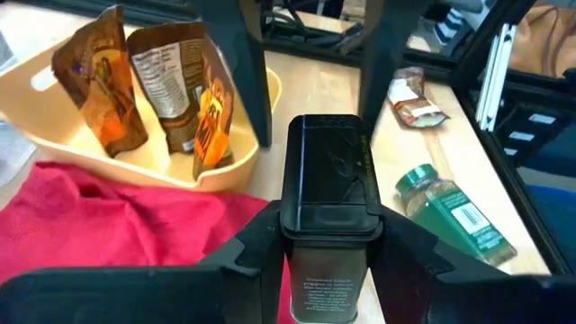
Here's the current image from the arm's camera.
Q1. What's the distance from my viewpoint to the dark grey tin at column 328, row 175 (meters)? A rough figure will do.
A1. 0.10 m

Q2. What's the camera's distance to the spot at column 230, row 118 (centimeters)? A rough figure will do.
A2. 21 cm

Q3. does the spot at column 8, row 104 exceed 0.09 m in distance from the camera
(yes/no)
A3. Yes

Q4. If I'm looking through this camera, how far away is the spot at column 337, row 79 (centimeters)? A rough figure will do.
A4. 45 cm

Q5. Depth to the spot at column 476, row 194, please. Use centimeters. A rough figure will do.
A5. 34 cm

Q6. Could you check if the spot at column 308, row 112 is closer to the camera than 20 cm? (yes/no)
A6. No

